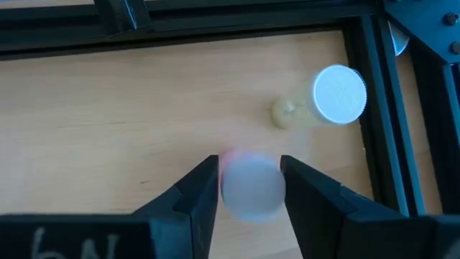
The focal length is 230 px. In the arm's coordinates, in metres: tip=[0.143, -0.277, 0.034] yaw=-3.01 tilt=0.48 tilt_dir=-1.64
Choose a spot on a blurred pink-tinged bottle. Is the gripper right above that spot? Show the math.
Blurred pink-tinged bottle: at (250, 188)
Going straight down, the gripper lands at: (251, 168)
Offset right in the picture ≈ -0.002 m
Offset up in the picture ≈ -0.008 m
Picture right, in the arm's axes = (cos(yaw), sin(yaw)) = (cos(-3.01), sin(-3.01)) = (-0.991, -0.131)
Picture up, in the arm's axes = (-sin(yaw), cos(yaw)) = (0.131, -0.991)
Move = offset right * picture right + offset up * picture up = -0.002 * (-0.991, -0.131) + (-0.008) * (0.131, -0.991) = (0.001, 0.008) m
Target = tip + move = (0.143, -0.277) + (0.001, 0.008) = (0.144, -0.269) m
Length of the move = sqrt(0.001^2 + 0.008^2) = 0.008 m
Lined up (within 0.02 m)? 0.008 < 0.02, so yes
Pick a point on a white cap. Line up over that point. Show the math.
White cap: at (338, 95)
Going straight down, the gripper lands at: (251, 168)
Offset right in the picture ≈ 0.037 m
Offset up in the picture ≈ 0.032 m
Picture right, in the arm's axes = (cos(yaw), sin(yaw)) = (cos(-3.01), sin(-3.01)) = (-0.991, -0.131)
Picture up, in the arm's axes = (-sin(yaw), cos(yaw)) = (0.131, -0.991)
Move = offset right * picture right + offset up * picture up = 0.037 * (-0.991, -0.131) + 0.032 * (0.131, -0.991) = (-0.032, -0.037) m
Target = tip + move = (0.143, -0.277) + (-0.032, -0.037) = (0.111, -0.314) m
Length of the move = sqrt((-0.032)^2 + (-0.037)^2) = 0.049 m
Lined up before the move (within 0.02 m)? 0.049 >= 0.02, so no
